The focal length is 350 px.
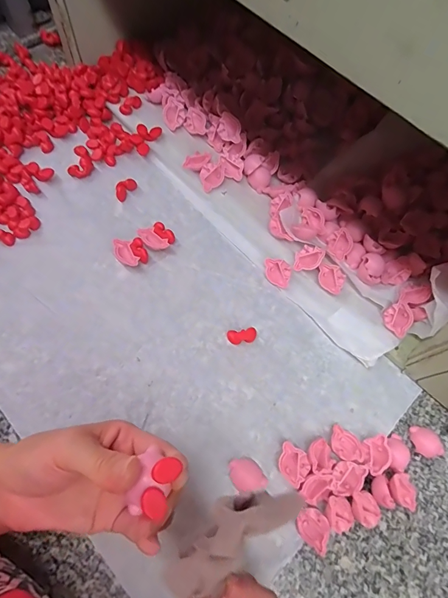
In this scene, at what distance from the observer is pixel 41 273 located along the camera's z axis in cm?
38.7

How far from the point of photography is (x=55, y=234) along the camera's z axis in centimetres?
40.9

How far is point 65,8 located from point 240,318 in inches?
16.31

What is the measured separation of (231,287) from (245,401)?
4.99 inches

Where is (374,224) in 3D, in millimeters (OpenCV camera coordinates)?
(179, -89, 422)

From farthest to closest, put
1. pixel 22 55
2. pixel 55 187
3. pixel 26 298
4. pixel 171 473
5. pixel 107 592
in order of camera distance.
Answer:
pixel 22 55, pixel 55 187, pixel 26 298, pixel 107 592, pixel 171 473

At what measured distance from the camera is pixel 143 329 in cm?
37.9

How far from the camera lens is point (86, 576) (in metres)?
0.30

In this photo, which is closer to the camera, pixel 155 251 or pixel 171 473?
pixel 171 473

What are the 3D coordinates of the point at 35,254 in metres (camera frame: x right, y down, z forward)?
(-0.211, -0.050, 0.396)

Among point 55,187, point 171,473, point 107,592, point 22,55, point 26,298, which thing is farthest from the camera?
point 22,55

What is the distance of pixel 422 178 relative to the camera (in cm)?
45.0

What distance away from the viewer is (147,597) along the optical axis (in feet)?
0.98

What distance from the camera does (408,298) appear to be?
394 mm

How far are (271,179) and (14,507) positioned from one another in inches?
15.97

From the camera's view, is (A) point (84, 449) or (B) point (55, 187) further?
(B) point (55, 187)

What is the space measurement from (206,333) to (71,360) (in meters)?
0.14

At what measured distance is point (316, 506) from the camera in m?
0.33

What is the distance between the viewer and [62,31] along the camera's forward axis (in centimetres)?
43.4

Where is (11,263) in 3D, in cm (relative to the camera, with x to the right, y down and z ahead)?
(-23.5, -3.9, 39.2)

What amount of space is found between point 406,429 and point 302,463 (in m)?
0.12

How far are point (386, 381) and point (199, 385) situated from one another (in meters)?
0.20
